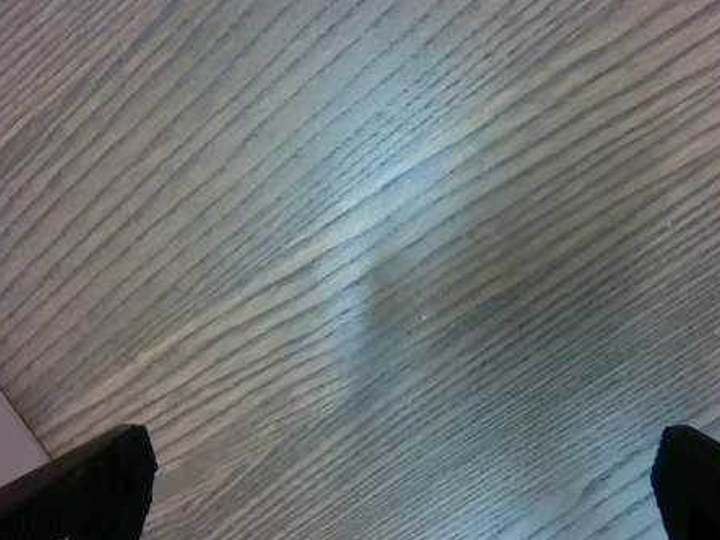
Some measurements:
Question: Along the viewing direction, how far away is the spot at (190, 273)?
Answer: 9.9 inches.

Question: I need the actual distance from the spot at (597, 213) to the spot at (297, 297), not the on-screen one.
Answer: 5.4 inches.

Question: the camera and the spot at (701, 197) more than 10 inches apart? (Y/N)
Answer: N.

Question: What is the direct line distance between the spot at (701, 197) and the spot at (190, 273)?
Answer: 8.9 inches.

